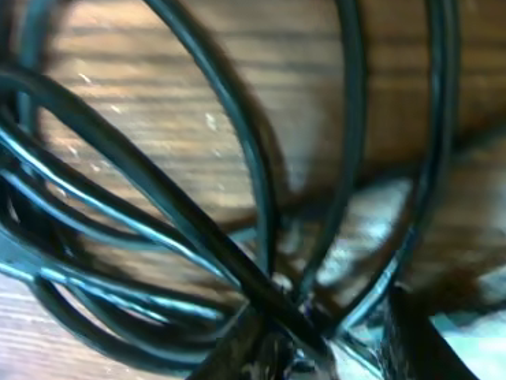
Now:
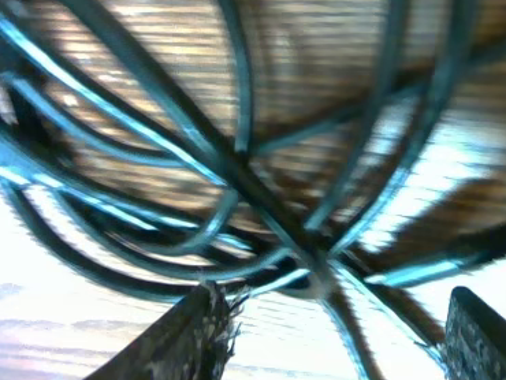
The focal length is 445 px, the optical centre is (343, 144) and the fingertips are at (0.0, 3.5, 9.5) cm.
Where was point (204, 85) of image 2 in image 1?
[191, 175]
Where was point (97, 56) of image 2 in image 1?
[84, 150]
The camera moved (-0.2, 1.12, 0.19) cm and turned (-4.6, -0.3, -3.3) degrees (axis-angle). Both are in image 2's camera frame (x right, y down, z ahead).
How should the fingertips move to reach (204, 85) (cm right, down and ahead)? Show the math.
In image 1: (191, 175)
Lens distortion: small
Without the rotation = (191, 175) rotated by (4.6, 0.3, 3.3) degrees = (193, 131)
Disparity in y = 131 − 85 = 46 px
Pixels from centre = 131 − 144 = -13 px
Depth = (focal length × move down − pixels from centre × move ahead) / disparity = (445 × 1.12 − (-13) × 0.19) / 46 = (498.4 − (-2.47)) / 46 = 500.87 / 46 = 10.9 cm
Right of the camera = (x − centre x) × depth / focal length = (204 − 343) × 10.9 / 445 = -3.4 cm
Down from the camera = (y − centre y) × depth / focal length = (85 − 144) × 10.9 / 445 = -1.4 cm
Offset = (right, down, depth) − fingertips = (-3.4, -1.4, 10.9) − (0.0, 3.5, 9.5) = (-3.4, -4.9, 1.4) cm
Between the fingers? no
